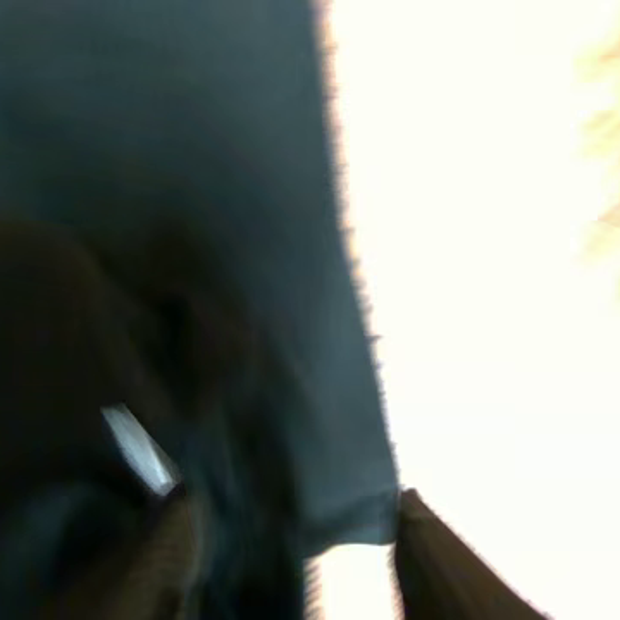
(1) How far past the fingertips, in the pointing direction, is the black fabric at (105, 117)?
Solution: I'd say 8.1 centimetres.
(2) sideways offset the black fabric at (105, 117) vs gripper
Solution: It comes to 4.9 centimetres left.
